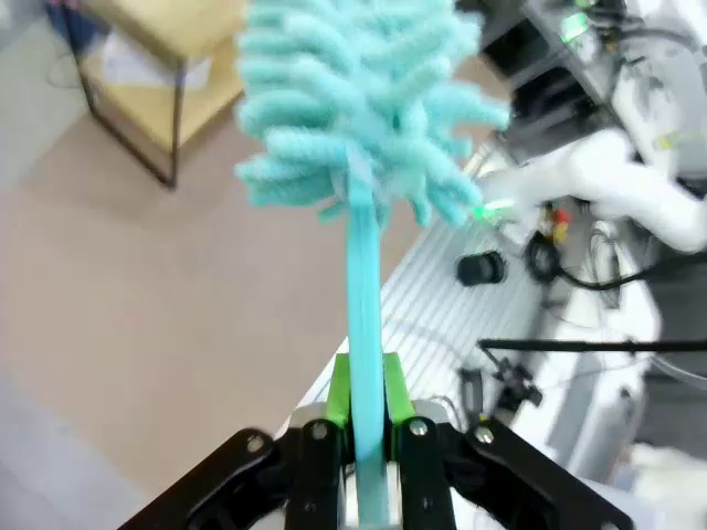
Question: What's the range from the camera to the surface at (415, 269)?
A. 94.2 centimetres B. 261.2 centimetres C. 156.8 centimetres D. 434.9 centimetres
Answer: A

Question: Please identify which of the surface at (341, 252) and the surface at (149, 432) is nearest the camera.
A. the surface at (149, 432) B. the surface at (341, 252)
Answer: A

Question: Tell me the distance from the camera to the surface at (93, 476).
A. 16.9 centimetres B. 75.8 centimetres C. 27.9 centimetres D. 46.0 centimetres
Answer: D

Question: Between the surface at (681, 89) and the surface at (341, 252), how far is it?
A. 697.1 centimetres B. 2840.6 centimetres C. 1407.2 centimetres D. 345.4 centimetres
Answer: D

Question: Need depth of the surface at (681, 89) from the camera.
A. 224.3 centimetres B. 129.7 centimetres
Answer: A

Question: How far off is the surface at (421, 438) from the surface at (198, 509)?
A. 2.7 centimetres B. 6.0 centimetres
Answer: B

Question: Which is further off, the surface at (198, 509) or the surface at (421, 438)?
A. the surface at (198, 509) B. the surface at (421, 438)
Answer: B

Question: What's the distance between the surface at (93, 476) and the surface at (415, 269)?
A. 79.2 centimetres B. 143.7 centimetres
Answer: A

